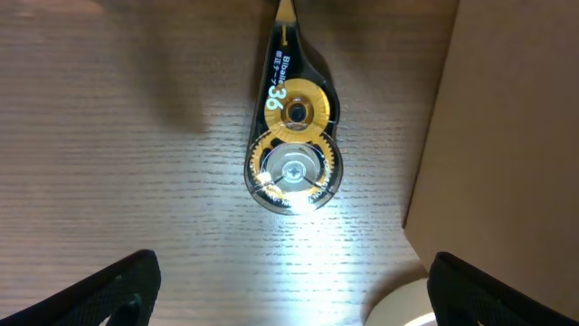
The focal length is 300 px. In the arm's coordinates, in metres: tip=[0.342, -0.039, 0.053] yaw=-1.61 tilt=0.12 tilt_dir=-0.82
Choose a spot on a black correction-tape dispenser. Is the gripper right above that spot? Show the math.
Black correction-tape dispenser: pixel (292, 149)
Where the gripper would land: (280, 193)
Offset right in the picture ~ 0.006 m
Offset up in the picture ~ 0.023 m
Picture right, in the arm's axes = (cos(yaw), sin(yaw)) = (cos(-1.61), sin(-1.61)) = (-0.039, -0.999)
Picture up, in the arm's axes = (-sin(yaw), cos(yaw)) = (0.999, -0.039)
Move = offset right * picture right + offset up * picture up = 0.006 * (-0.039, -0.999) + 0.023 * (0.999, -0.039) = (0.023, -0.007) m
New position = tip + move = (0.342, -0.039) + (0.023, -0.007) = (0.365, -0.046) m
Length of the move = sqrt(0.023**2 + (-0.007)**2) = 0.024 m
Lined up (within 0.02 m)? 0.024 >= 0.02, so no
